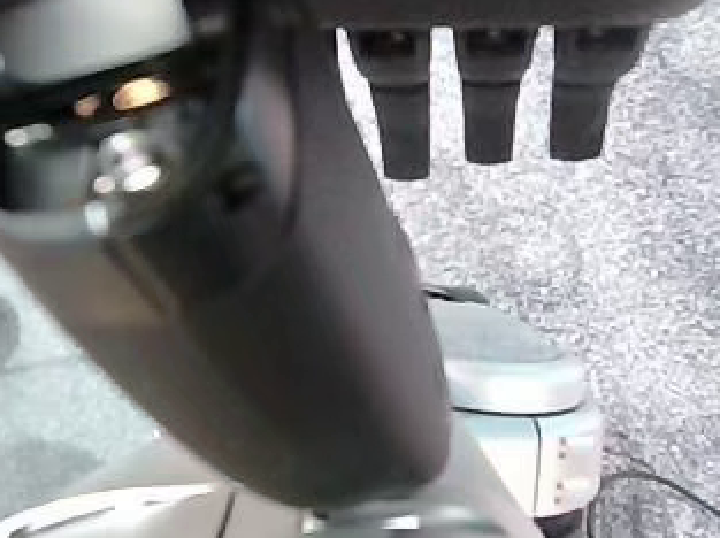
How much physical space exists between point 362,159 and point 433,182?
511 mm

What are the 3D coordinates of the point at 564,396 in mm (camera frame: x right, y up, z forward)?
(73, -46, 248)

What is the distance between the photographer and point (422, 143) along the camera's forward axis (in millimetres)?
154

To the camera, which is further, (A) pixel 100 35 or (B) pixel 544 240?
(B) pixel 544 240

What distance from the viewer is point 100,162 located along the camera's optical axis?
2.14 inches

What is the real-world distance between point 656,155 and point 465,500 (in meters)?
0.524

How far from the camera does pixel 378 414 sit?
0.087 meters

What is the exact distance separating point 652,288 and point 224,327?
0.556m

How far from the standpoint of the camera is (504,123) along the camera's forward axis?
0.492 feet

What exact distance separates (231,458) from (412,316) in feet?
0.094

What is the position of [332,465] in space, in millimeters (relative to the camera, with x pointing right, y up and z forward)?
(-3, -24, 86)

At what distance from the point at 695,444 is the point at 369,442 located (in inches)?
21.47

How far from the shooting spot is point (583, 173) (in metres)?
0.569

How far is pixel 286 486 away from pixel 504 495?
0.053 m

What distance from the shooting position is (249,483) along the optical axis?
8.6 centimetres

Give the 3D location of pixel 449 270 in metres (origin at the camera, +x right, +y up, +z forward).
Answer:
(0.073, 0.000, 0.577)

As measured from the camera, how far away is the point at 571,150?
0.140m

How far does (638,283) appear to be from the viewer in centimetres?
55.9

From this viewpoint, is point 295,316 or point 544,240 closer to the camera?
point 295,316

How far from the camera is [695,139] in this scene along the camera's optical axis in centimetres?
56.0
